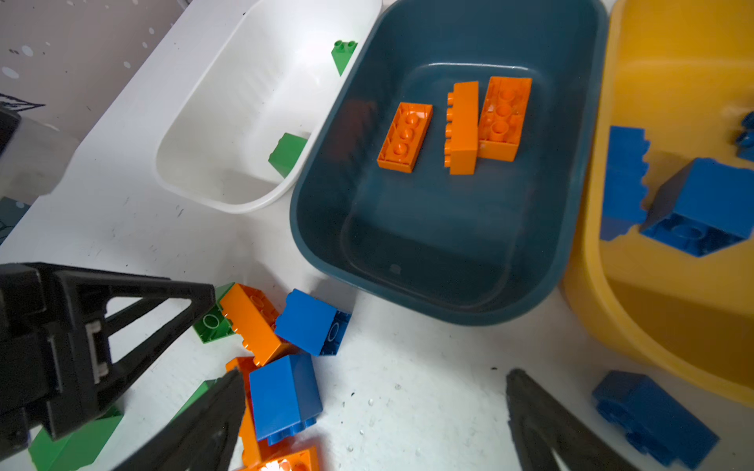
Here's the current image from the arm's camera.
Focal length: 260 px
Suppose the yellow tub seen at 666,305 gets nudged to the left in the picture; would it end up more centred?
yes

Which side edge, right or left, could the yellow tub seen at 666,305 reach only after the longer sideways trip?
left

